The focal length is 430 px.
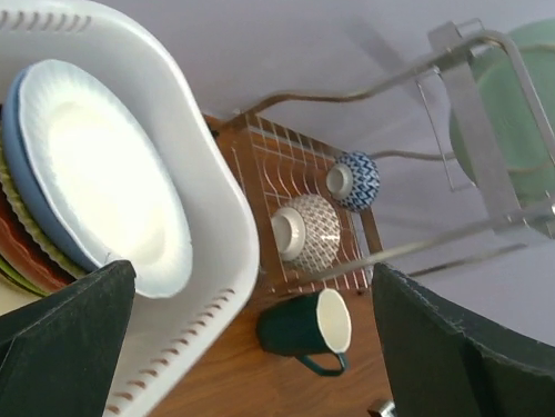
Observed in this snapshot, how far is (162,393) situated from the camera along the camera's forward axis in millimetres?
292

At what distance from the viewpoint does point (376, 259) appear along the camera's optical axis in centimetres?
48.7

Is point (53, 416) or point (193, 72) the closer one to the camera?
point (53, 416)

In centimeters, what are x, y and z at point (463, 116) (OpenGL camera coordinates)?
(20.2, 10.0, -46.7)

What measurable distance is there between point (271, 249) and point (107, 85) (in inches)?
11.79

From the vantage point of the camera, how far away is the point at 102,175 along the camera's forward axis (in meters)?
0.345

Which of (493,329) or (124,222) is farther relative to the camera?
(124,222)

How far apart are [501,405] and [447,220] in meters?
0.923

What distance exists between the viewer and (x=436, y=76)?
49.6cm

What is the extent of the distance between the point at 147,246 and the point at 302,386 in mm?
412

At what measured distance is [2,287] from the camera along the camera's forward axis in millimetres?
309

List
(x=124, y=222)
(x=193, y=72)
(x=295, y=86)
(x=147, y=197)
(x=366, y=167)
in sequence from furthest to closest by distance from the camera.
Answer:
(x=366, y=167) → (x=295, y=86) → (x=193, y=72) → (x=147, y=197) → (x=124, y=222)

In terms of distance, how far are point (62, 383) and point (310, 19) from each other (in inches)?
20.38

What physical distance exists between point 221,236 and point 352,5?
0.323 metres

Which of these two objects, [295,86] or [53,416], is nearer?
[53,416]

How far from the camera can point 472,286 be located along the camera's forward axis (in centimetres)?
88.5

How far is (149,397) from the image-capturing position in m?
0.282

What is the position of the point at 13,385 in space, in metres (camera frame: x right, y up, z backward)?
(-0.049, -0.033, -0.079)

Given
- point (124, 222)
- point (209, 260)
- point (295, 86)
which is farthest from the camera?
point (295, 86)

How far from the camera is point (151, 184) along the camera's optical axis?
1.300 feet

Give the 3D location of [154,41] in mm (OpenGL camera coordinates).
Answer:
(-115, 156, -400)

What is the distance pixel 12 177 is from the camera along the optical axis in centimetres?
26.3

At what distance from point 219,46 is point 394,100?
0.396 m
